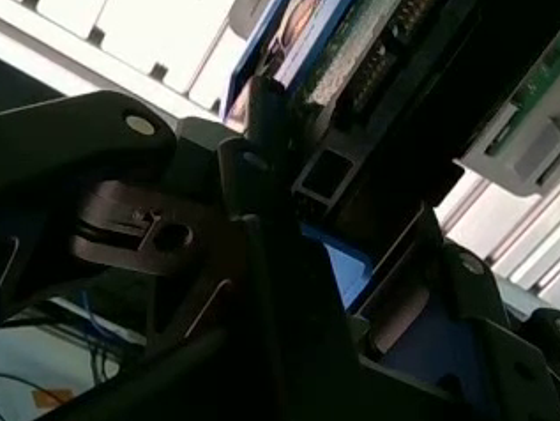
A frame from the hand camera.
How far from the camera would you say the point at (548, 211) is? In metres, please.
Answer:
0.431 metres
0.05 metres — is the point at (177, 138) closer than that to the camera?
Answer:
no
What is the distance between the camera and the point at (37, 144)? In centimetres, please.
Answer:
9.6 centimetres
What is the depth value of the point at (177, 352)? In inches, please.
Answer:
3.2 inches
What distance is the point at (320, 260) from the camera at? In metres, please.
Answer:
0.101 metres
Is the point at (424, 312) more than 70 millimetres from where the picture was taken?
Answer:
yes
